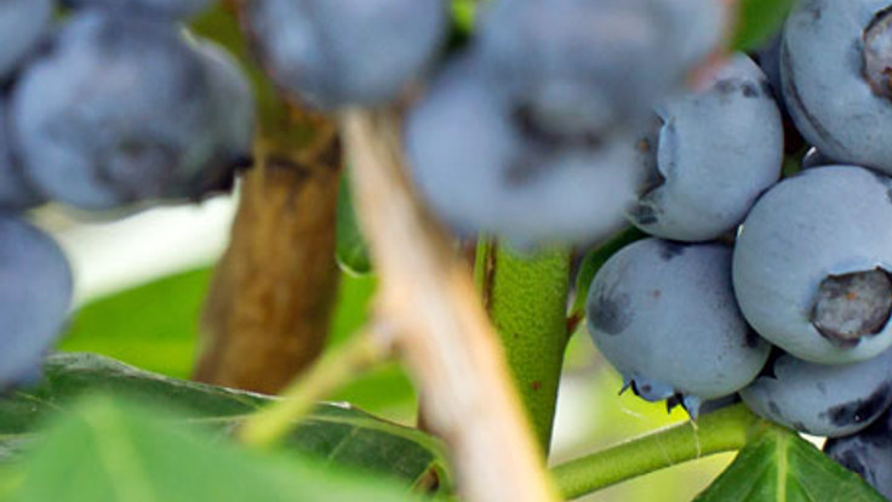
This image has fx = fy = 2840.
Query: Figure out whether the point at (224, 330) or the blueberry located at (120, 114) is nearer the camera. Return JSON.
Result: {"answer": "blueberry located at (120, 114)"}
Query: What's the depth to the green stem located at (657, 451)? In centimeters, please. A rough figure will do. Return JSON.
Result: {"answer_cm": 27}
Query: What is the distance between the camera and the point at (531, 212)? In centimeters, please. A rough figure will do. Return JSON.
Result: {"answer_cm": 18}
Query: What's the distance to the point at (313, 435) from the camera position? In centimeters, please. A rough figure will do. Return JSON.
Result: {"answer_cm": 27}
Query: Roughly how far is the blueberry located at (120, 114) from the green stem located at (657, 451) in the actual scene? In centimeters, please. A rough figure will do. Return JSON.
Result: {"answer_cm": 9}
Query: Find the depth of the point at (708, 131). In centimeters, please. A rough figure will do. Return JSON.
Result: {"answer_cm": 24}
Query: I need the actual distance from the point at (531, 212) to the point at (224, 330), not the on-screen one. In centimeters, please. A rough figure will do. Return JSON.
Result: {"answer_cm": 17}
